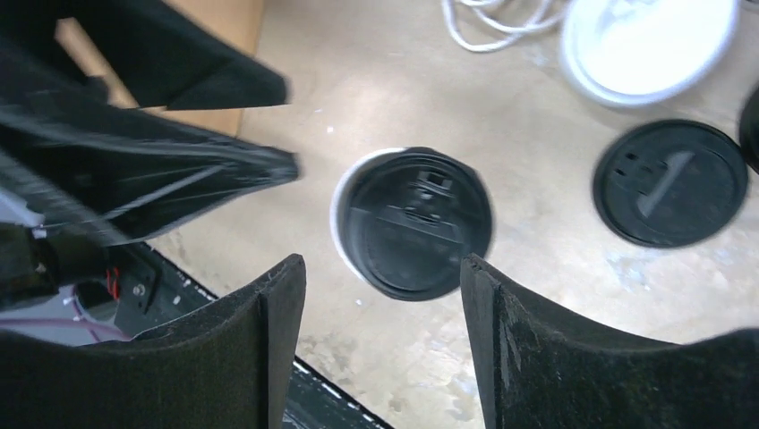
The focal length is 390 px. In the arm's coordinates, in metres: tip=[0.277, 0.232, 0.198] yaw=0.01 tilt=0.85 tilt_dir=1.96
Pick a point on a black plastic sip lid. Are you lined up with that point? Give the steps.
Black plastic sip lid: pixel (417, 216)
Spot straight below the gripper: (434, 233)
Gap right in the image ≈ -0.009 m
Gap up in the image ≈ 0.009 m
Image right, in the arm's axes = (cos(yaw), sin(yaw)) = (cos(0.01), sin(0.01)) = (1.000, 0.010)
Image up, in the arm's axes = (-sin(yaw), cos(yaw)) = (-0.010, 1.000)
Move = gap right · image right + gap up · image up = -0.009 · (1.000, 0.010) + 0.009 · (-0.010, 1.000) = (-0.009, 0.009) m
Goal = tip + move = (0.277, 0.232) + (-0.009, 0.009) = (0.268, 0.241) m
Length of the move = √((-0.009)² + 0.009²) = 0.013 m
Lined up (within 0.02 m)? 0.013 < 0.02, so yes
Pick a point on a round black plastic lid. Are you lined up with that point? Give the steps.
Round black plastic lid: pixel (670, 180)
Spot straight below the gripper: (434, 233)
Gap right in the image ≈ 0.133 m
Gap up in the image ≈ 0.028 m
Image right, in the arm's axes = (cos(yaw), sin(yaw)) = (cos(0.01), sin(0.01)) = (1.000, 0.010)
Image up, in the arm's axes = (-sin(yaw), cos(yaw)) = (-0.010, 1.000)
Move = gap right · image right + gap up · image up = 0.133 · (1.000, 0.010) + 0.028 · (-0.010, 1.000) = (0.133, 0.029) m
Goal = tip + move = (0.277, 0.232) + (0.133, 0.029) = (0.410, 0.261) m
Length of the move = √(0.133² + 0.029²) = 0.136 m
Lined up (within 0.02 m)? 0.136 ≥ 0.02, so no
